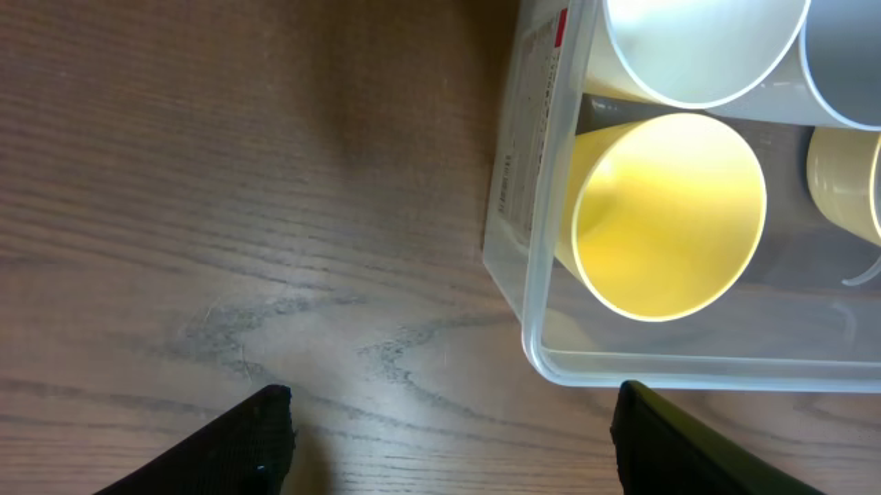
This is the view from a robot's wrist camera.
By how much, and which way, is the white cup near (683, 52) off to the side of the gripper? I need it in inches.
right: 3.3 inches
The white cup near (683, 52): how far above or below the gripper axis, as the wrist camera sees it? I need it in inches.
up: 2.6 inches
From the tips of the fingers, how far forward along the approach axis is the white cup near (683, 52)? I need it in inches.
approximately 3.9 inches
